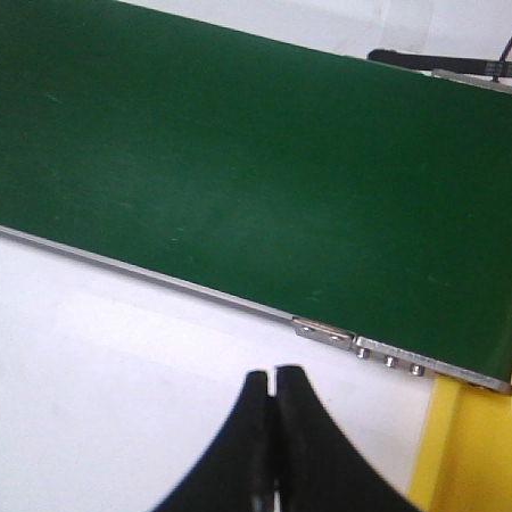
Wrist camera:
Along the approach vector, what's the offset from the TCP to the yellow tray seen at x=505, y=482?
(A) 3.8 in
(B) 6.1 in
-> (B)
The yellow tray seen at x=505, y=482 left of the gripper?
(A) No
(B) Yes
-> (A)
